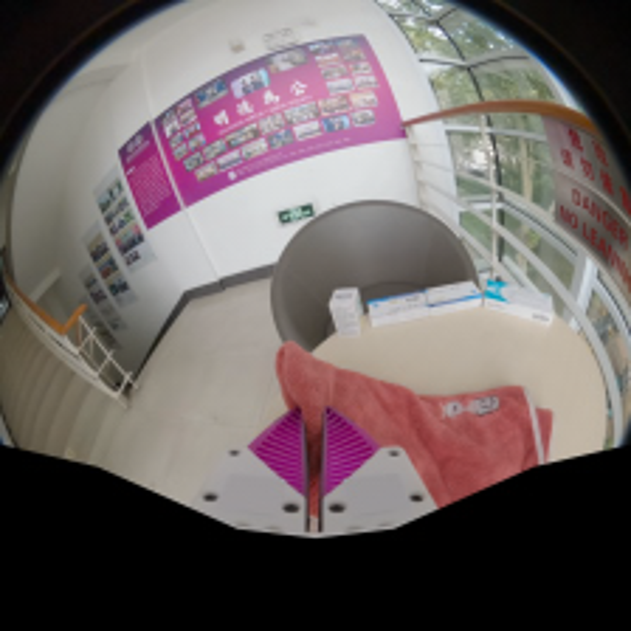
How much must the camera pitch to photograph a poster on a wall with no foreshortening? 35 deg
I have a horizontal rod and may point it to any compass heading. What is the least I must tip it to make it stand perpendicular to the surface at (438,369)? 90 deg
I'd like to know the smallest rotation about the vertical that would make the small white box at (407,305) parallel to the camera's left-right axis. 7 deg
